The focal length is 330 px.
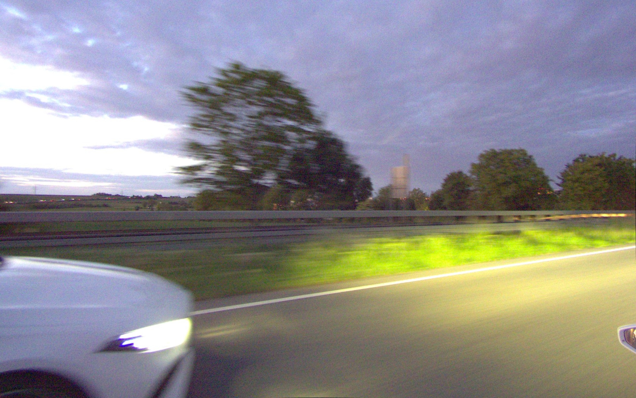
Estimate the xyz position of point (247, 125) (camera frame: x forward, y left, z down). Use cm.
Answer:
(2036, 457, -454)

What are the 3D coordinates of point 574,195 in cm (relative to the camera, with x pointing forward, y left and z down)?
(4407, -3430, -77)

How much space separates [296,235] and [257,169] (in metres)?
13.9

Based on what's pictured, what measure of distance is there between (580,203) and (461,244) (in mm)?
46338

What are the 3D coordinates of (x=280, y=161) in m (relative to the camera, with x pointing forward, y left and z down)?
(22.96, 2.85, -2.71)

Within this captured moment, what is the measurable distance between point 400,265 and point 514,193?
46.5 metres

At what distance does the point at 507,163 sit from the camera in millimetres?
47323

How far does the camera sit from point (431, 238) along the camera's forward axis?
31.8 ft

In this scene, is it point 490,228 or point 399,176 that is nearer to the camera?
point 490,228

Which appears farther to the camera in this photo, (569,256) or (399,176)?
(399,176)

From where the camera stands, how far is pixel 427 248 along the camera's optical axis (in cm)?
866

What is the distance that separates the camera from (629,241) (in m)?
13.0

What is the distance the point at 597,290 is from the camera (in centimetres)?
567

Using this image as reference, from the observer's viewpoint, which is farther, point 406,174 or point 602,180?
point 602,180

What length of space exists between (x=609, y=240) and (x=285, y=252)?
13.2 meters

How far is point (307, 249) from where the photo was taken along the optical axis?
7.22 m

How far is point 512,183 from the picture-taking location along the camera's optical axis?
46.6 meters

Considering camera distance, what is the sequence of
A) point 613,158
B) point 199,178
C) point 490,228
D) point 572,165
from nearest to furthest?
point 490,228
point 199,178
point 572,165
point 613,158

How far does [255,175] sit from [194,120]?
16.0 feet

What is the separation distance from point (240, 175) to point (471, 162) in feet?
143

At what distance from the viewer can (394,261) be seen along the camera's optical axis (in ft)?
24.9

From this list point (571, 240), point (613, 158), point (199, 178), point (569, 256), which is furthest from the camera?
point (613, 158)

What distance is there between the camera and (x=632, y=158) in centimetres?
5377
